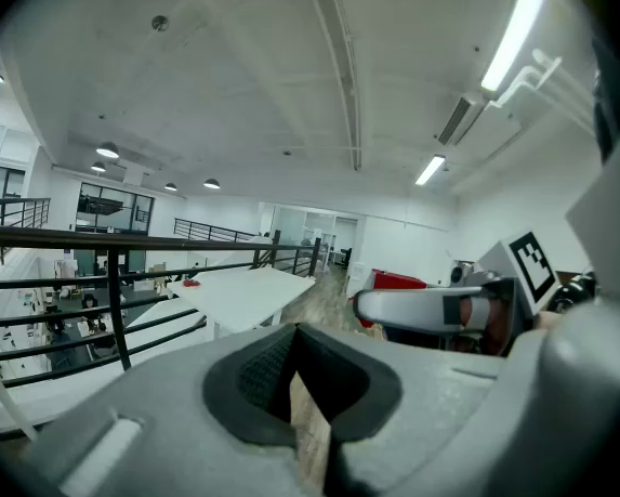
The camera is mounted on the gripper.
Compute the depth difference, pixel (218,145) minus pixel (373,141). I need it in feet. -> 3.5 feet behind.
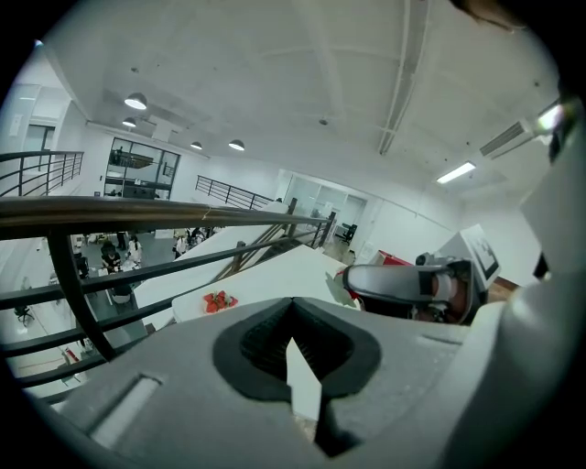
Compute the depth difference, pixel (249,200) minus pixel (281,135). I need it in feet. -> 3.6 feet behind.
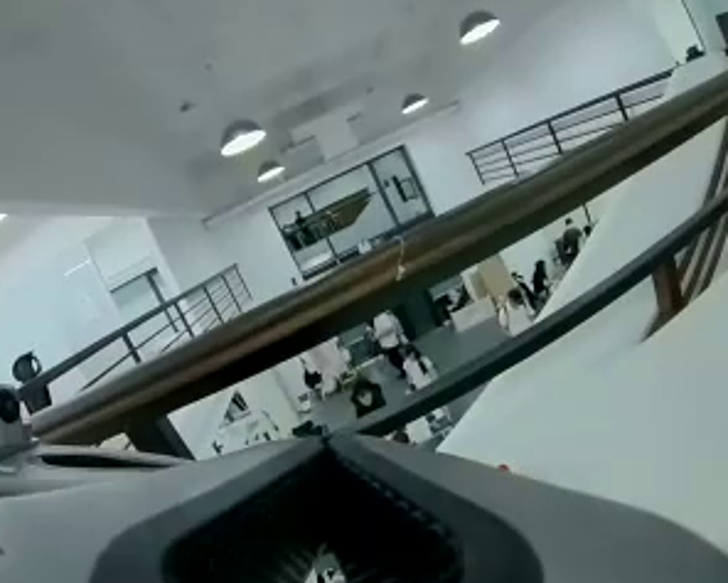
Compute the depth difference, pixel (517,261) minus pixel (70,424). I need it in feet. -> 25.6 feet behind.
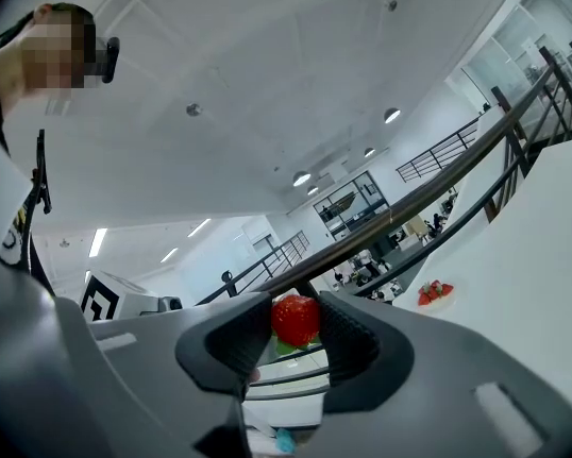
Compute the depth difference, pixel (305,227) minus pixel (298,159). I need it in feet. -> 11.8 feet behind.
